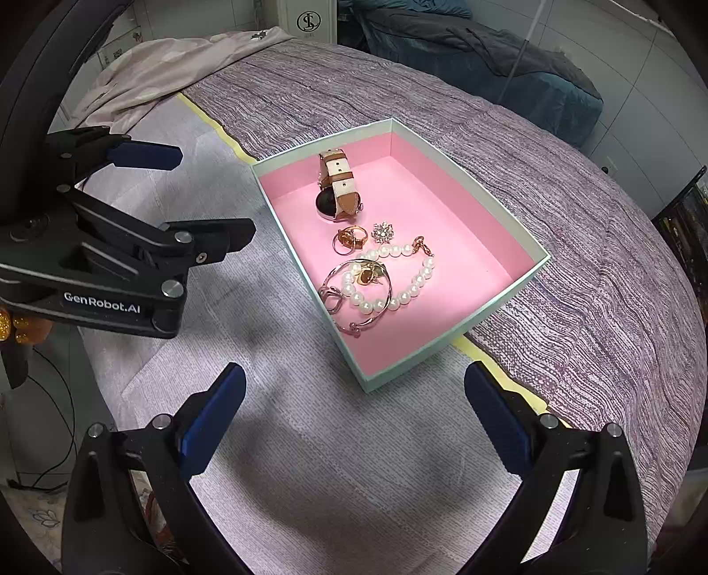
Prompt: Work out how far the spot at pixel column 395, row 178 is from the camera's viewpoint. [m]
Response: 0.259

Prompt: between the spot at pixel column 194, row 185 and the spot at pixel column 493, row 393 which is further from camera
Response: spot at pixel column 194, row 185

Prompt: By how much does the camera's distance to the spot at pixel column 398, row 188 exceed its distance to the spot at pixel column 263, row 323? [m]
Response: 0.061

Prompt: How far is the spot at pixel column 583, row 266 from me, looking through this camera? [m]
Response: 0.203

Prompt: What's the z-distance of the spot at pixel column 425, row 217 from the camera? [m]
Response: 0.233

